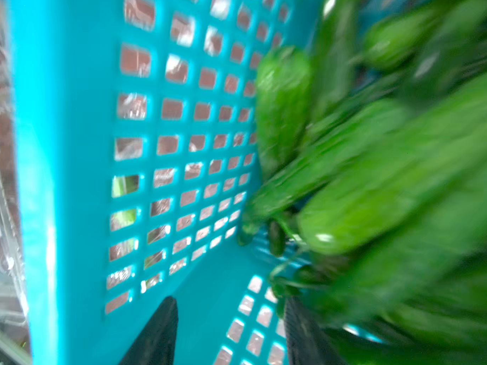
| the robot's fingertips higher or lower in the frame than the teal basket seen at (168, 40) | lower |
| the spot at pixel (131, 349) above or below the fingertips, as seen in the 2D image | below |
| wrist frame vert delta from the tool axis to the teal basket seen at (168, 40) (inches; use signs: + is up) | +3.5 |
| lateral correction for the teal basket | left |
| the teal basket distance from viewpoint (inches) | 2.8 |
